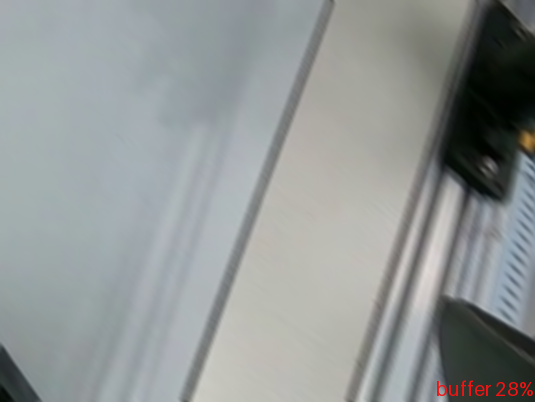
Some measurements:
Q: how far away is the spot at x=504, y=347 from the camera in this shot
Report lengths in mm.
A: 114 millimetres
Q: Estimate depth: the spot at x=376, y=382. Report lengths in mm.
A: 465 millimetres
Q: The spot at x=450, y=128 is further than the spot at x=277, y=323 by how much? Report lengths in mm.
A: 147 millimetres
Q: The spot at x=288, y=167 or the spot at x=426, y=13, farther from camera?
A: the spot at x=426, y=13
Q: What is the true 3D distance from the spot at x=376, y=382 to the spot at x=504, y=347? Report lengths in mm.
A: 365 millimetres
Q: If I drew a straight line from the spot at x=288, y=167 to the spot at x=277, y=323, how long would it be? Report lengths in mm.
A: 105 millimetres
